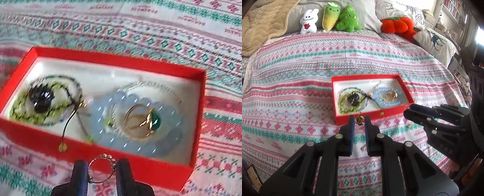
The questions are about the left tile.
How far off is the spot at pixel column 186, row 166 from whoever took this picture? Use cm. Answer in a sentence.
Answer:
The spot at pixel column 186, row 166 is at a depth of 14.3 cm.
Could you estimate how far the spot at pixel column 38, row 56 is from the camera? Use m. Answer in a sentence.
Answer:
In this image, the depth of the spot at pixel column 38, row 56 is roughly 0.240 m.
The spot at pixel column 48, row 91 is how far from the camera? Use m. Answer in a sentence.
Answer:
The camera sees the spot at pixel column 48, row 91 at a depth of 0.203 m.
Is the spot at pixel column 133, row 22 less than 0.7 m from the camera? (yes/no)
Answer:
Yes.
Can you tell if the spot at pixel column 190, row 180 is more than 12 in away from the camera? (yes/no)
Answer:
No.
